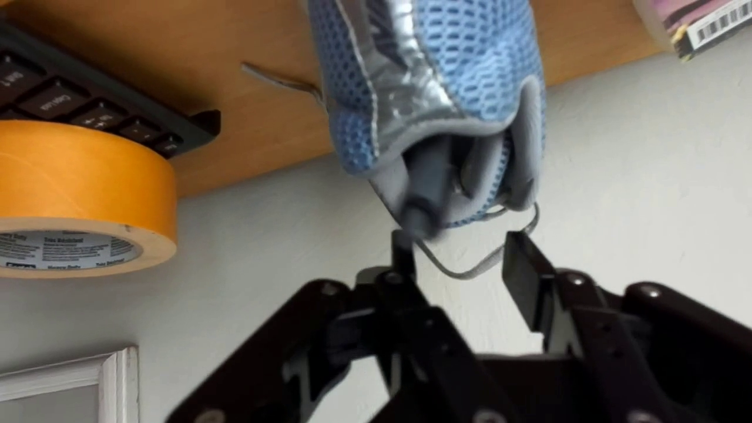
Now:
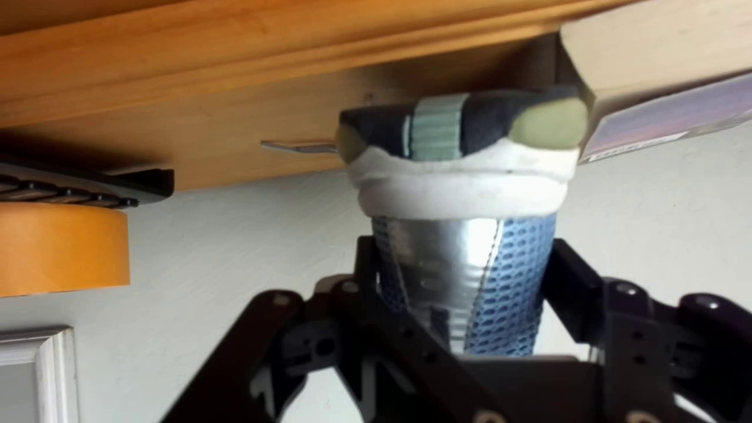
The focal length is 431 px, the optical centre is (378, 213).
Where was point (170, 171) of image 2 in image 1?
[217, 112]
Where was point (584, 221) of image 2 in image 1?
[721, 162]
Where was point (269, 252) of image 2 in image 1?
[334, 245]
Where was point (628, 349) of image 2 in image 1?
on the gripper
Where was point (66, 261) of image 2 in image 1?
[98, 189]
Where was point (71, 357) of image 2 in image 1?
[135, 377]
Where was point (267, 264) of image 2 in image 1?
[333, 257]
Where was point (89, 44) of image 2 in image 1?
out of view
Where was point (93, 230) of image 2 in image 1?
[132, 165]
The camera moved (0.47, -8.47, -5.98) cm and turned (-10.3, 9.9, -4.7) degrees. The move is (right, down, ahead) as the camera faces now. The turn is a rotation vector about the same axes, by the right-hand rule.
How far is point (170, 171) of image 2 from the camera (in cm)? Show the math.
In image 1: (217, 112)
Lens distortion: small
With the camera's turn undone = (217, 112) rotated by (10.3, -9.9, 4.7) degrees = (124, -6)
Disparity in y = -6 − 171 = -177 px
Pixels from centre = -6 − 213 = -219 px
Depth = (focal length × move down − pixels from centre × move ahead) ÷ disparity = (431 × (-8.47) − (-219) × (-5.98)) ÷ (-177) = (-3650.57 − 1309.62) ÷ (-177) = -4960.19 ÷ (-177) = 28.0 cm
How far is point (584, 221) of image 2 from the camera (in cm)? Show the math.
In image 1: (721, 162)
Lens distortion: small
With the camera's turn undone = (721, 162) rotated by (10.3, -9.9, 4.7) degrees = (627, 115)
Disparity in y = 115 − 221 = -106 px
Pixels from centre = 115 − 213 = -98 px
Depth = (focal length × move down − pixels from centre × move ahead) ÷ disparity = (431 × (-8.47) − (-98) × (-5.98)) ÷ (-106) = (-3650.57 − 586.04) ÷ (-106) = -4236.61 ÷ (-106) = 40.0 cm
